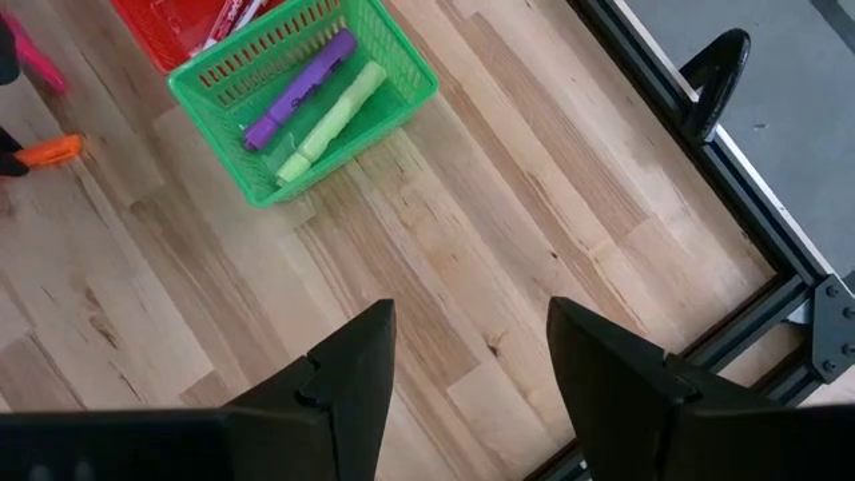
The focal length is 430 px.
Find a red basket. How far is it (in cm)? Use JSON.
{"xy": [170, 24], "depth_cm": 34.7}
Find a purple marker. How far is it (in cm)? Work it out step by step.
Pixel: (337, 51)
Edge pixels: (246, 147), (352, 34)
Apparent size = √((352 − 246)² + (147 − 34)²) = 155 px
Actual size ≈ 12.1 cm
Depth = focal length × actual size / apparent size = 430 × 12.1 / 155 = 33.6 cm
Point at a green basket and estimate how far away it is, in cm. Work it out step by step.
Pixel: (230, 82)
Edge pixels: (213, 148), (395, 24)
Apparent size = √((395 − 213)² + (148 − 24)²) = 220 px
Actual size ≈ 15.0 cm
Depth = focal length × actual size / apparent size = 430 × 15.0 / 220 = 29.3 cm
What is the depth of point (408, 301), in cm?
33.5
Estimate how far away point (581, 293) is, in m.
0.344
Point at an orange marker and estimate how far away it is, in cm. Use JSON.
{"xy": [60, 148], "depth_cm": 32.6}
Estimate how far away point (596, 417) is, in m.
0.081
